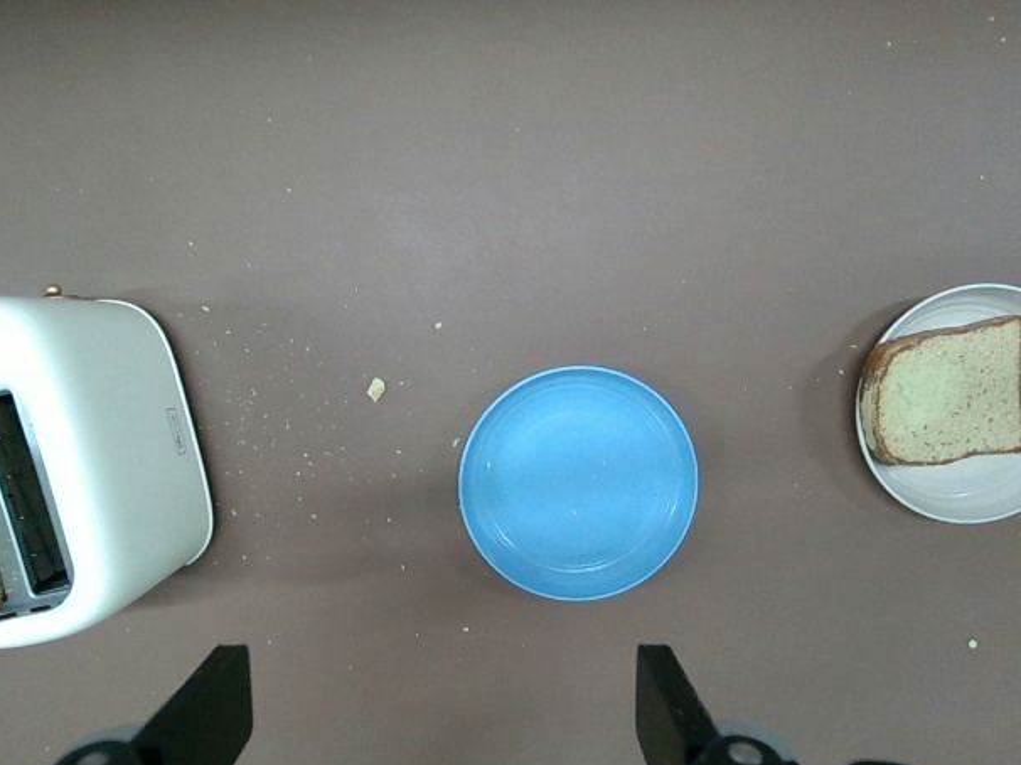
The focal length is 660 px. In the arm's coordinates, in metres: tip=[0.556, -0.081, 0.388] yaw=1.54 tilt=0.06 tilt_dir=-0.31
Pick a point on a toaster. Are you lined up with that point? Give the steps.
Toaster: at (64, 400)
Going straight down, the gripper lands at: (482, 422)
Gap right in the picture ≈ -0.252 m
Gap up in the picture ≈ 0.041 m
Picture right, in the arm's axes = (cos(yaw), sin(yaw)) = (cos(1.54), sin(1.54)) = (0.031, 1.000)
Picture up, in the arm's axes = (-sin(yaw), cos(yaw)) = (-1.000, 0.031)
Move = gap right × picture right + gap up × picture up = -0.252 × (0.031, 1.000) + 0.041 × (-1.000, 0.031) = (-0.049, -0.251) m
Target = tip + move = (0.556, -0.081) + (-0.049, -0.251) = (0.507, -0.332) m
Length of the move = √((-0.049)² + (-0.251)²) = 0.256 m
Lined up (within 0.02 m)? 0.256 ≥ 0.02, so no
